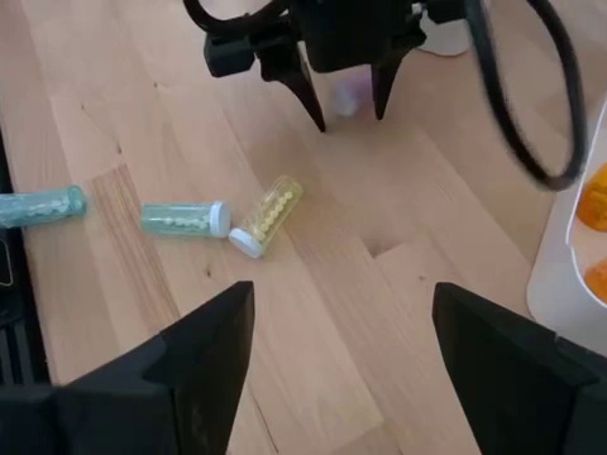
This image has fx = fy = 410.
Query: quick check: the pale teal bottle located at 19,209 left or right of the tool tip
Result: Left.
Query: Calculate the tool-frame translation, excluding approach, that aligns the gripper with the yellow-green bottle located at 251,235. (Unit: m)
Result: Left 0.055 m, then down 0.051 m.
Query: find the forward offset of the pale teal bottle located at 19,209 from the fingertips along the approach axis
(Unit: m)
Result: 0.202 m.
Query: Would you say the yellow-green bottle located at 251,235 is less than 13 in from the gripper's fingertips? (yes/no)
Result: Yes.
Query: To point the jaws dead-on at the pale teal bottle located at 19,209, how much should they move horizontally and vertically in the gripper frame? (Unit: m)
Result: Left 0.237 m, then down 0.040 m.
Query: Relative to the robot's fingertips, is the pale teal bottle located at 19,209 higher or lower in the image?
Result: Higher.
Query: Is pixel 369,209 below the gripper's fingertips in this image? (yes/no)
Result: No.
